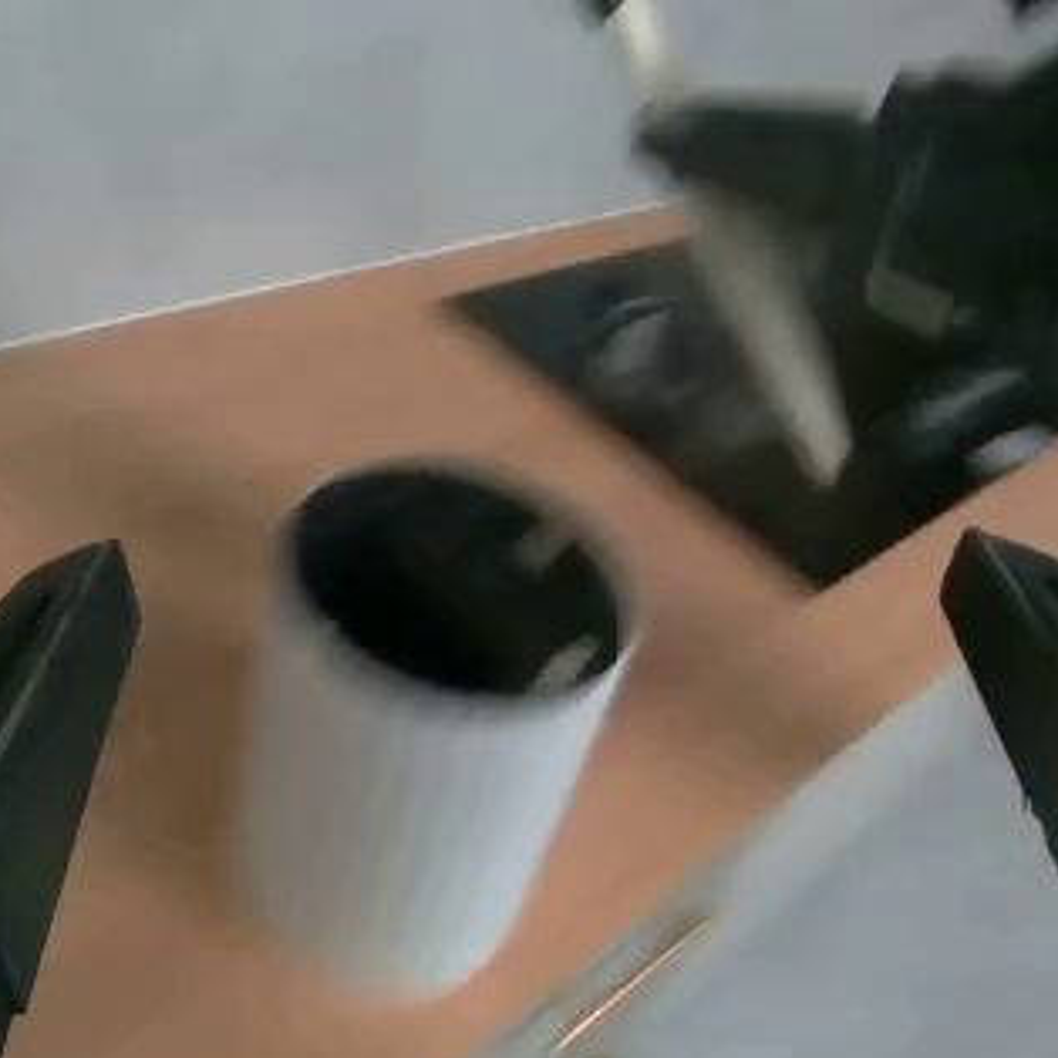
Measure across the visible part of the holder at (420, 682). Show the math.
Physical size ≈ 21.8 cm
Edge pixels: (303, 953), (507, 483)
Size in the image = sqrt((507 - 303)^2 + (953 - 483)^2) = 512 px
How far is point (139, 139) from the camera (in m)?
0.735
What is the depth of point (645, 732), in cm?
64.0
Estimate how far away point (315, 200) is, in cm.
88.3
